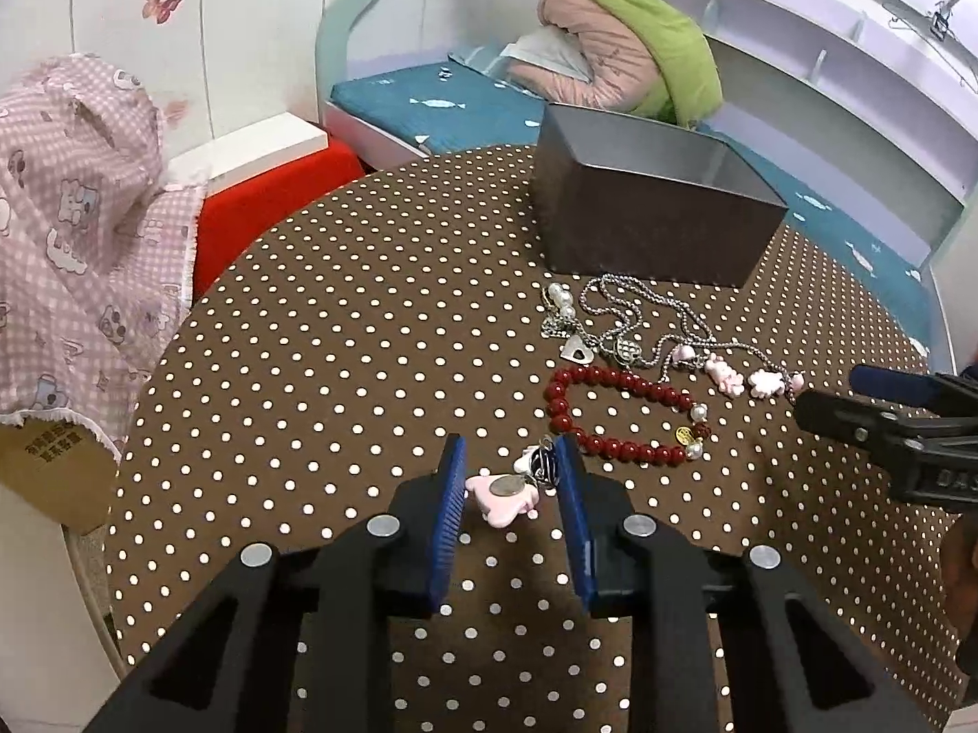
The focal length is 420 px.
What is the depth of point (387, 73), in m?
1.240
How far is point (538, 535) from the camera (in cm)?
14.0
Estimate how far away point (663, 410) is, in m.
0.183
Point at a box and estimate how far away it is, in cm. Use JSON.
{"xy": [633, 196], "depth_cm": 19.6}
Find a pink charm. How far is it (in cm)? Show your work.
Pixel: (503, 497)
Edge pixels: (479, 507), (525, 478)
Apparent size = √((525 - 479)² + (507 - 478)²) = 54 px
Actual size ≈ 1.6 cm
Distance from the camera = focal length × actual size / apparent size = 420 × 1.6 / 54 = 12.4 cm
